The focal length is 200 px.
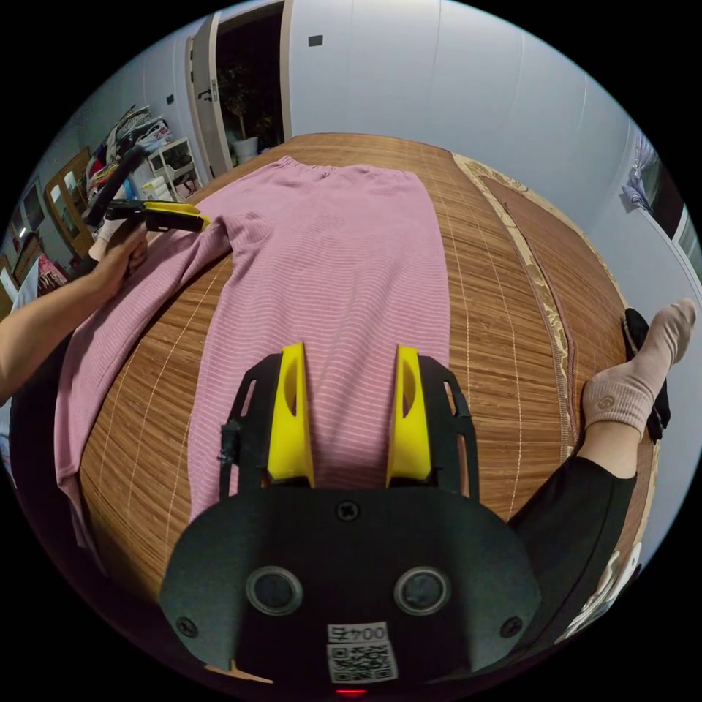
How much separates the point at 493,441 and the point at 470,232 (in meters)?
0.344

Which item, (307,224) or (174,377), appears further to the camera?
(307,224)

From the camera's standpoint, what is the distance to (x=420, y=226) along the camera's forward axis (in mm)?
263

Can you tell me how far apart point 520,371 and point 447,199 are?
0.410m

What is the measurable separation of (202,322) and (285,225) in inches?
6.87

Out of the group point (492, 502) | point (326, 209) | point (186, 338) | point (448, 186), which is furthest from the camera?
point (448, 186)

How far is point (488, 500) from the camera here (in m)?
0.133

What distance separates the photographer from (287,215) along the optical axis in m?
0.264

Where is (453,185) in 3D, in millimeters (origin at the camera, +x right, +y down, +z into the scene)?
(293, -481, 412)

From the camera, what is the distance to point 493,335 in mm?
203

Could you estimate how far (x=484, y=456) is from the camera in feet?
0.495

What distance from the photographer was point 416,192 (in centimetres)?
31.9

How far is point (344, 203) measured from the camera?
282 mm

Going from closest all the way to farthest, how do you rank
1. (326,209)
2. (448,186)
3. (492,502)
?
(492,502) < (326,209) < (448,186)

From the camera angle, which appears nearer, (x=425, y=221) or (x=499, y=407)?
(x=499, y=407)

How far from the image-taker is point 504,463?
0.481 feet

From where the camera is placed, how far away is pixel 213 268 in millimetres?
239

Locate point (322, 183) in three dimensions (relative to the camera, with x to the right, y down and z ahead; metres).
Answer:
(-0.052, -0.340, 0.317)

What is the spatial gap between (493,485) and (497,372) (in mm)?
115

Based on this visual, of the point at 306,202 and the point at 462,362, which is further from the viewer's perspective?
the point at 306,202

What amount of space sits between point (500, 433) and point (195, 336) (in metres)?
0.338

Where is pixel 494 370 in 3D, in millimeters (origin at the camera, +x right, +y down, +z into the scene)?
(155, 15, 186)

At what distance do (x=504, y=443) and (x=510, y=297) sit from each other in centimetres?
20.0
